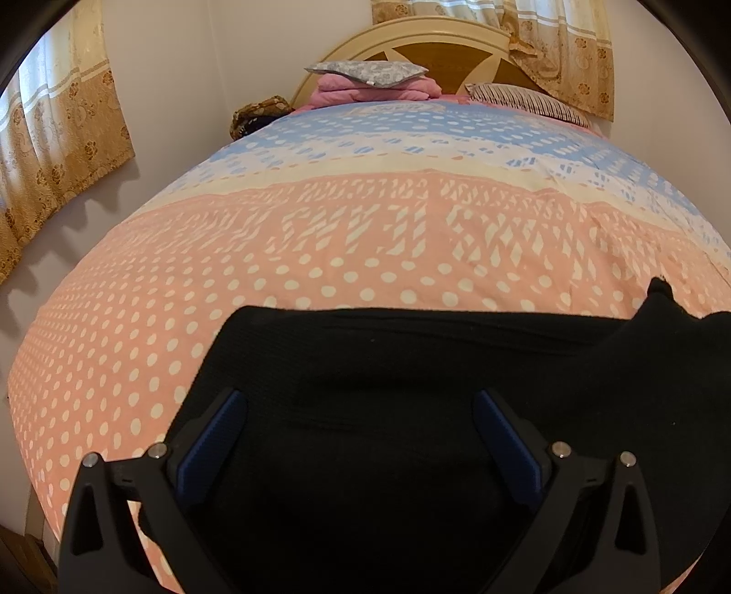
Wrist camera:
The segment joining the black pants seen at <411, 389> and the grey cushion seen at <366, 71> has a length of 1302 millimeters.
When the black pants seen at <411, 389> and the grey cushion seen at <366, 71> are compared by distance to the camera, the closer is the black pants.
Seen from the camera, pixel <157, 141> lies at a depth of 1012 millimeters.
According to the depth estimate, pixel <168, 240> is 256 millimeters from the camera.
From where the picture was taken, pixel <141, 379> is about 134 millimeters away.
